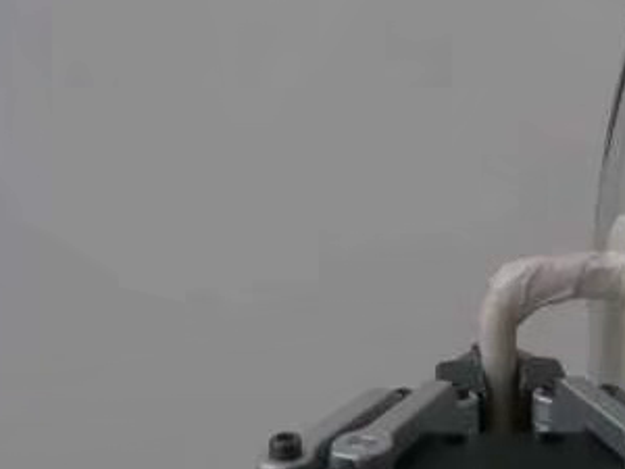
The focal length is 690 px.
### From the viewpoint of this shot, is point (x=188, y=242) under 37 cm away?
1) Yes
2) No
2

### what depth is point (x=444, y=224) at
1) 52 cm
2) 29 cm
1

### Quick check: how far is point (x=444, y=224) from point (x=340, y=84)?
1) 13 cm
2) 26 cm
1

